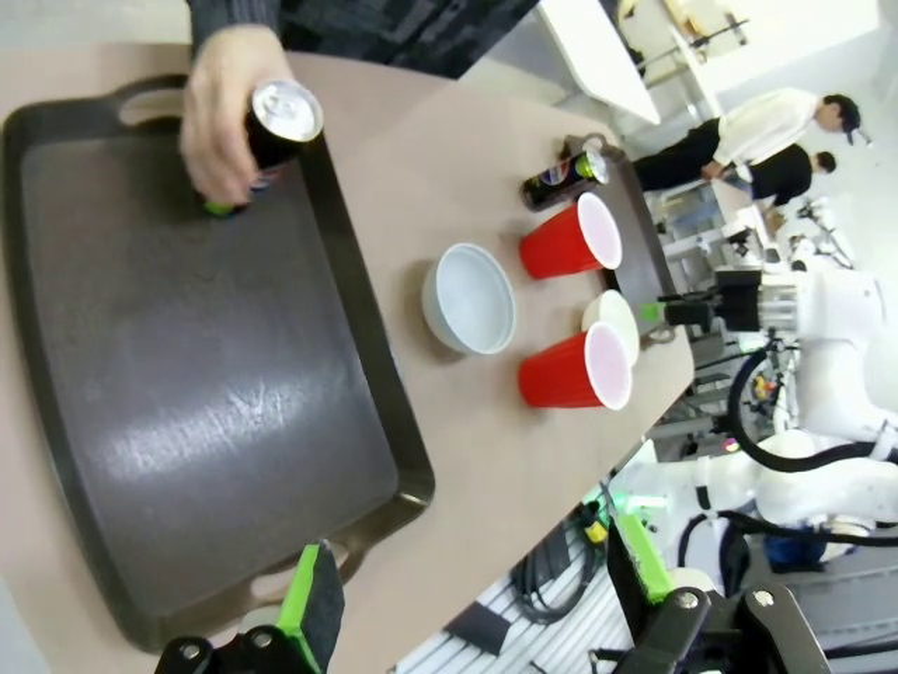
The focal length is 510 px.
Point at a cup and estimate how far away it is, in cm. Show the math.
Location: (578, 239)
Edge pixels: (565, 209), (573, 272)
Span in the image = sqrt((573 - 565)^2 + (272 - 209)^2) = 64 px
Real span ≈ 7.8 cm
Distance = focal length * real span / span in the image = 510 * 7.8 / 64 = 62.2 cm
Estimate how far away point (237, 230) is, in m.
0.396
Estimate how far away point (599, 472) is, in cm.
69.6
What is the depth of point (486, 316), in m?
0.561
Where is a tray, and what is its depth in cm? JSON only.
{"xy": [226, 410], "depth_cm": 36.4}
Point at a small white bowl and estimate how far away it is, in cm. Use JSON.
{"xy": [466, 298], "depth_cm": 55.6}
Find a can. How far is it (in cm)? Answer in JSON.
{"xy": [559, 183], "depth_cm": 65.9}
